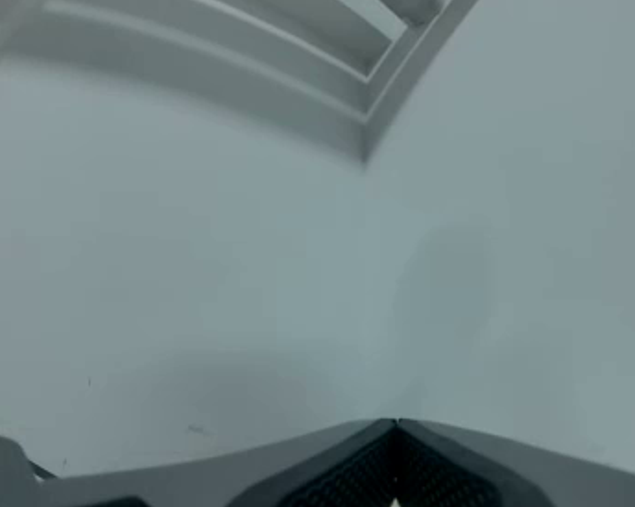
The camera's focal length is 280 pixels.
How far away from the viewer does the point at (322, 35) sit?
77.9 cm.
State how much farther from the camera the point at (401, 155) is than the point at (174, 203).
10.6 cm.
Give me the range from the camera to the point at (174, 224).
52.3 cm.
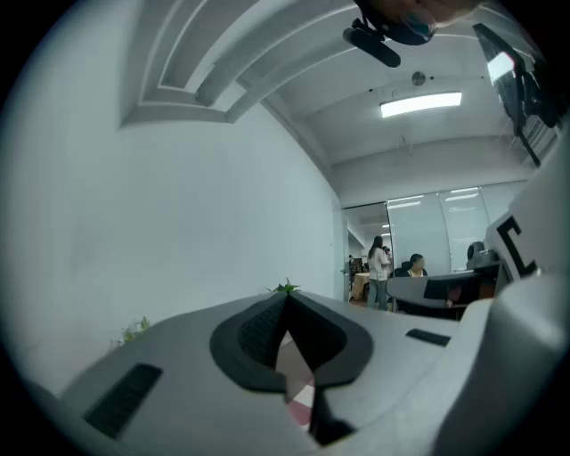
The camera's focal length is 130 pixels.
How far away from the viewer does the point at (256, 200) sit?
84.0 cm.
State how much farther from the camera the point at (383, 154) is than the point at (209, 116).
167.7 cm.
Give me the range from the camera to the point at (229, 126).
69.5 cm.
